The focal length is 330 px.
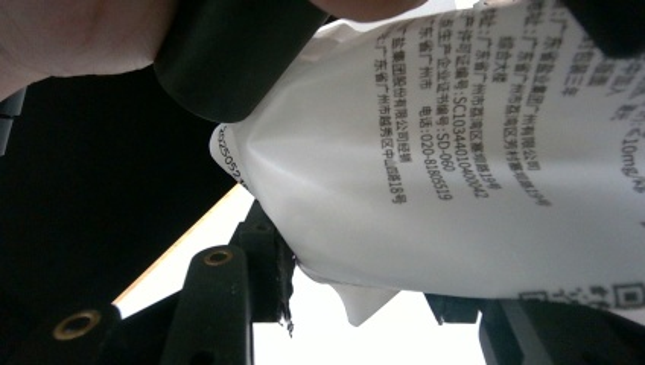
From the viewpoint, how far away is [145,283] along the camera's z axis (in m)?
0.36

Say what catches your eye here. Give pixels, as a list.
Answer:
- white packet [457, 152]

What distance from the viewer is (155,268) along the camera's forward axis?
37.9 centimetres

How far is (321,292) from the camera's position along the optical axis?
0.893 ft
